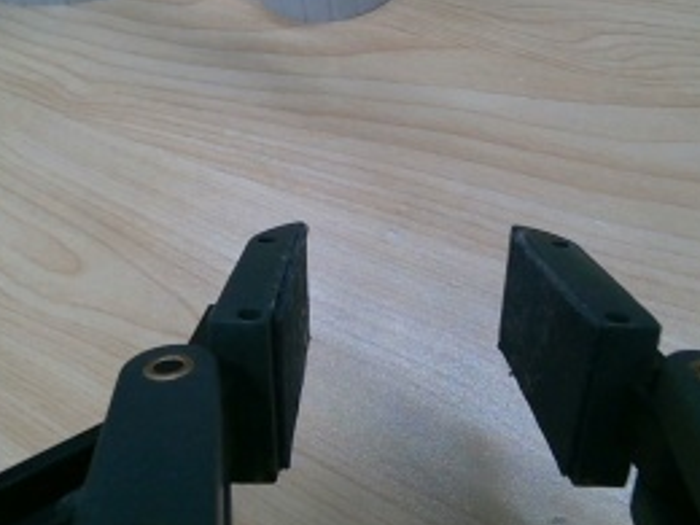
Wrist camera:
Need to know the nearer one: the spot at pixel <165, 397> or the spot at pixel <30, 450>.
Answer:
the spot at pixel <165, 397>
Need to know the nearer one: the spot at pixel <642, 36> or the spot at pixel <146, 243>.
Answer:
the spot at pixel <146, 243>
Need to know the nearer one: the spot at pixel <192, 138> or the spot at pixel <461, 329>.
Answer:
the spot at pixel <461, 329>
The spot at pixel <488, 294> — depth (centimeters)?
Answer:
14.4 centimetres
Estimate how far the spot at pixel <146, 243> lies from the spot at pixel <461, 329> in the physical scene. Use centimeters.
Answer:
9.0 centimetres
